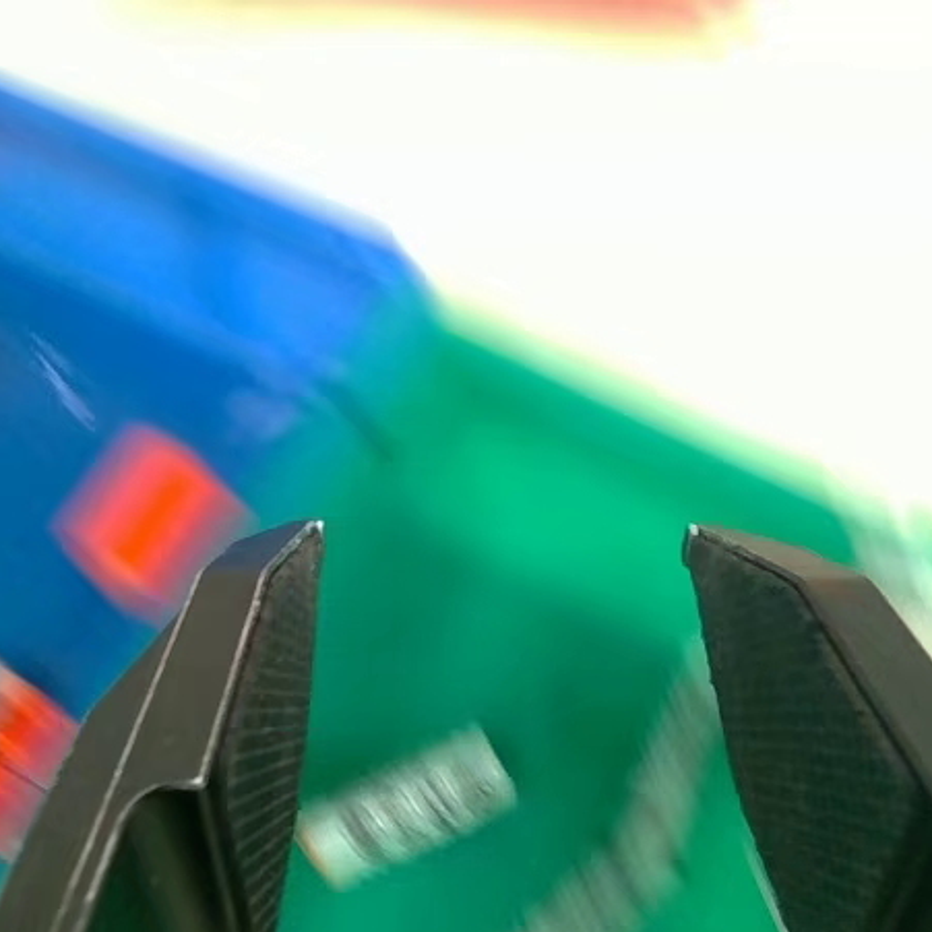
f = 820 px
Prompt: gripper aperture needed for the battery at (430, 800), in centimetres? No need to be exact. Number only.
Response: 2

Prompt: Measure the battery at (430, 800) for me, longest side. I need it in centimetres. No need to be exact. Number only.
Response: 5

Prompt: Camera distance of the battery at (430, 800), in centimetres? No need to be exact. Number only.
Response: 19

